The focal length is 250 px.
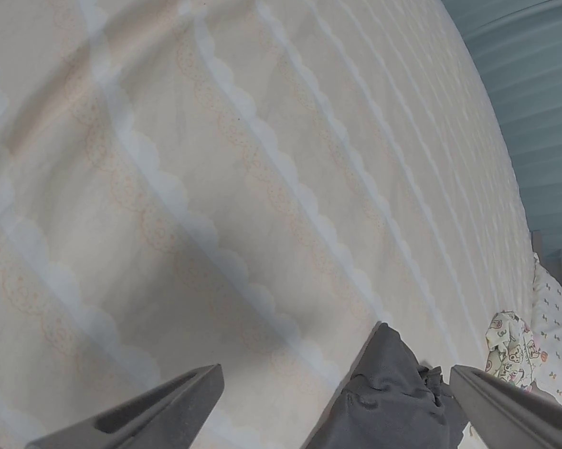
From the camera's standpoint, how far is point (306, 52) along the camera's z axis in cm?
21.7

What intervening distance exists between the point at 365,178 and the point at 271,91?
11.6 cm

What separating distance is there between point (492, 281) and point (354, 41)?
0.549 meters

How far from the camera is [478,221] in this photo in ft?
1.328

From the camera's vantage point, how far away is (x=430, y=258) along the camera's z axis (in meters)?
0.277

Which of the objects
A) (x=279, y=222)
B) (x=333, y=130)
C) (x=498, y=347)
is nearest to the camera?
(x=279, y=222)

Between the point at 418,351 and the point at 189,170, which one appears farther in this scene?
the point at 418,351

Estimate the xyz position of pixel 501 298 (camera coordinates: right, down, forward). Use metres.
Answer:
(0.558, 0.183, 0.457)

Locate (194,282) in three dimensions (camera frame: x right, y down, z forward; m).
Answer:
(-0.051, 0.032, 0.142)

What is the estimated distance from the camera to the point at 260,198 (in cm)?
17.2

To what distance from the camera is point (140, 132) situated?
0.138 meters

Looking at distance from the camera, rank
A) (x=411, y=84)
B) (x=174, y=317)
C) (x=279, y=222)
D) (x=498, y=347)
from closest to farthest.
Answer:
(x=174, y=317), (x=279, y=222), (x=411, y=84), (x=498, y=347)

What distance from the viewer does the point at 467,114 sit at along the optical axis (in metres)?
0.477

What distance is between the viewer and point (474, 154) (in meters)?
0.454

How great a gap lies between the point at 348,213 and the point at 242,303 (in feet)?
0.388

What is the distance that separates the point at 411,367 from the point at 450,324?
140mm

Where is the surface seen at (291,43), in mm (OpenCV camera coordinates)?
(3, -170, 208)

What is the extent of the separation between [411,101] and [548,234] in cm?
171.7

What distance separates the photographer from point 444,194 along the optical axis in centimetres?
32.6

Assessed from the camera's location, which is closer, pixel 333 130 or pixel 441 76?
pixel 333 130

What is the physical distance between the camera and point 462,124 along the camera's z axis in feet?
1.435

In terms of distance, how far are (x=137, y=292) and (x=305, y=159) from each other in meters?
0.149
